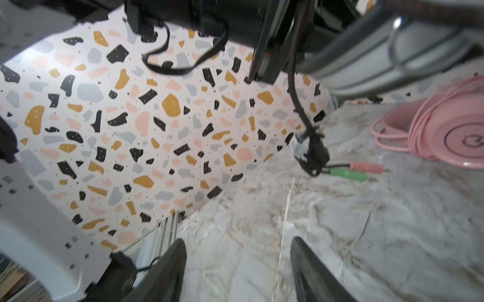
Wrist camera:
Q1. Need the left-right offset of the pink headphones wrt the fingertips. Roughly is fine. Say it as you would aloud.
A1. thirty centimetres right

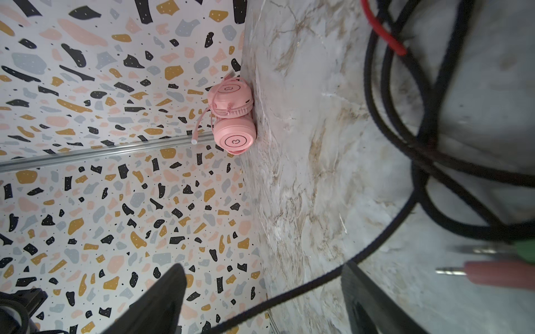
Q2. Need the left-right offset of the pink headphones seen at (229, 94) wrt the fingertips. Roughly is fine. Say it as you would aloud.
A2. seven centimetres left

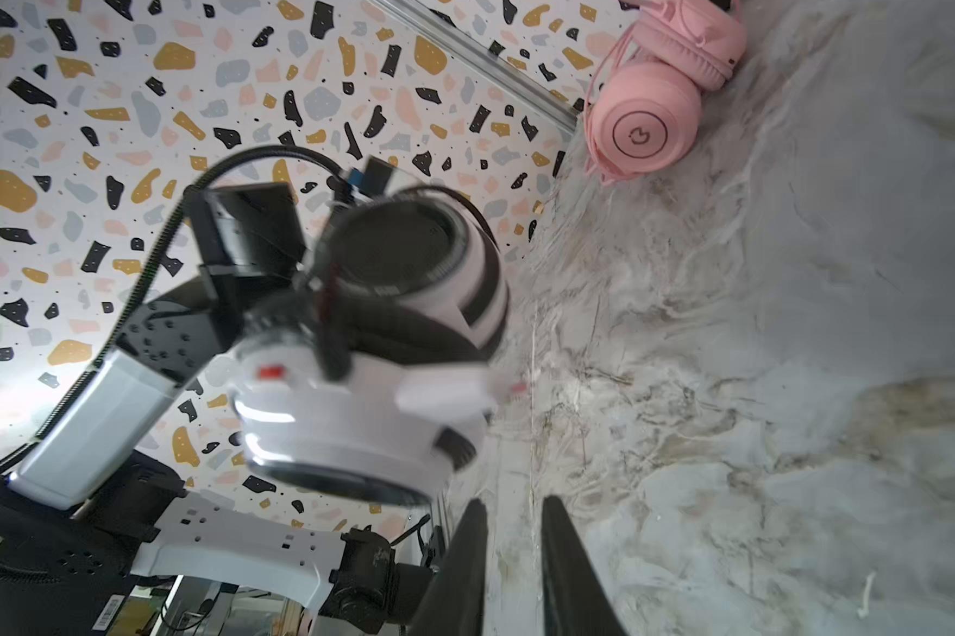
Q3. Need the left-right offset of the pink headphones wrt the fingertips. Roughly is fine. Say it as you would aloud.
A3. twelve centimetres right

